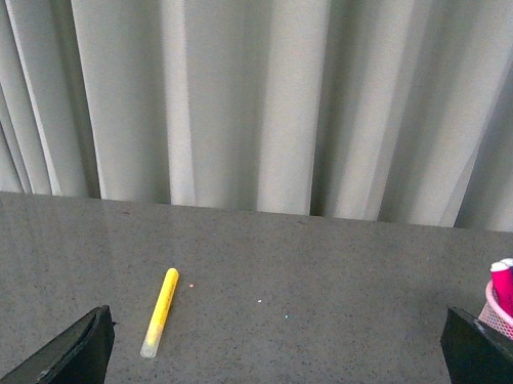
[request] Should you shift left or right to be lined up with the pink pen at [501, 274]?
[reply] Right, no doubt.
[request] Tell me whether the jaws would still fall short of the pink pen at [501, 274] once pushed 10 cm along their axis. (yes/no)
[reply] yes
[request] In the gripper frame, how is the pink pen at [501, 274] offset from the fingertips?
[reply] Move the gripper 22.6 cm right, 13.9 cm down and 21.7 cm forward.
